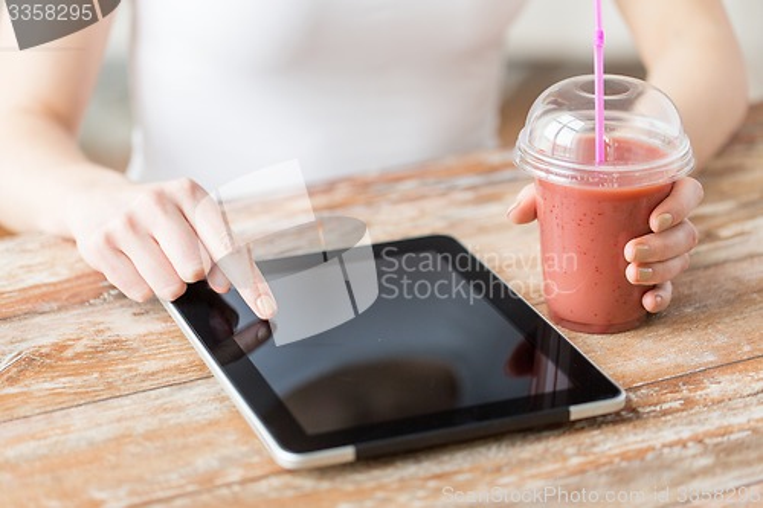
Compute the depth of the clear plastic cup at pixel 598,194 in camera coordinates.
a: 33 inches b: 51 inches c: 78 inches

a

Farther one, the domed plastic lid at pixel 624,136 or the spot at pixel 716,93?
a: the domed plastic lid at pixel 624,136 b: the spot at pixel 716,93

b

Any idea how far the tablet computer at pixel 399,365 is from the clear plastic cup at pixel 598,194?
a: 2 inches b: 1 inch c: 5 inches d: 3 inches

c

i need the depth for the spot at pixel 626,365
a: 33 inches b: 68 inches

a

